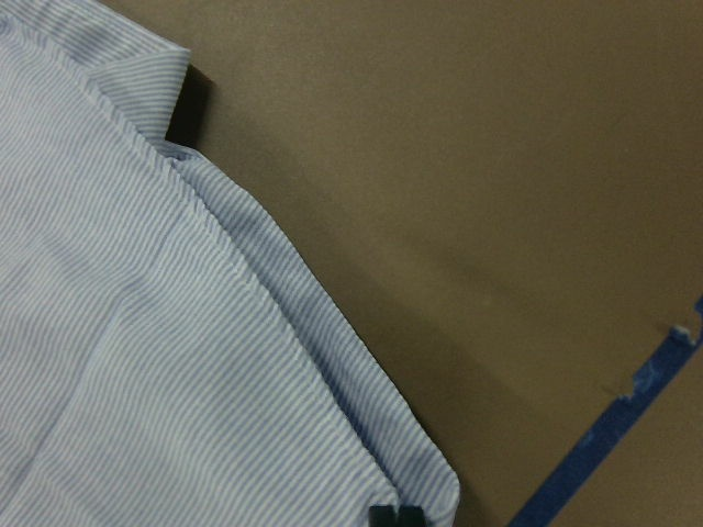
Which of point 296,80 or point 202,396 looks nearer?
point 202,396

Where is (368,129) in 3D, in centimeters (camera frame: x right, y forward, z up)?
(0.6, 20.3, 5.3)

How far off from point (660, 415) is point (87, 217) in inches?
8.77

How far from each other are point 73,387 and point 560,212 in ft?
0.632

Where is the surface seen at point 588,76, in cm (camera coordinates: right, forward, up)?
(8.8, 19.0, 6.9)

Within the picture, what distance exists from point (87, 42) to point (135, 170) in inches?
3.21

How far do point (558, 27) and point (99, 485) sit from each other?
24.0cm

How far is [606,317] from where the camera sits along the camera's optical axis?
0.179 meters

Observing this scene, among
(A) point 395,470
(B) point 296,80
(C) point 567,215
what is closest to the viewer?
(A) point 395,470

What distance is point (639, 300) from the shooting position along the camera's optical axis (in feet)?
0.581

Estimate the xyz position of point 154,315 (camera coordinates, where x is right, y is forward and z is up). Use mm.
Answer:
(-72, 183, -19)

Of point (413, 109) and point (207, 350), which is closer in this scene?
point (207, 350)

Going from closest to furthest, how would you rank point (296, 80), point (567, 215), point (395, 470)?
point (395, 470) < point (567, 215) < point (296, 80)

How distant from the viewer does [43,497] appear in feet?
0.619

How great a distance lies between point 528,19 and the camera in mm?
196

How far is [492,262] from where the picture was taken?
0.188m

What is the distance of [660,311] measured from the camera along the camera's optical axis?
17.6 centimetres

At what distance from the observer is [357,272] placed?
197 mm

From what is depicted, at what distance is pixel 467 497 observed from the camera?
7.10 inches

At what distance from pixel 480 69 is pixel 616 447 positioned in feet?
0.480

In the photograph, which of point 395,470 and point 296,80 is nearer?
point 395,470

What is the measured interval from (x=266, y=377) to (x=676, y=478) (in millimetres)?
140

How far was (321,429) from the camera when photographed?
0.157 m
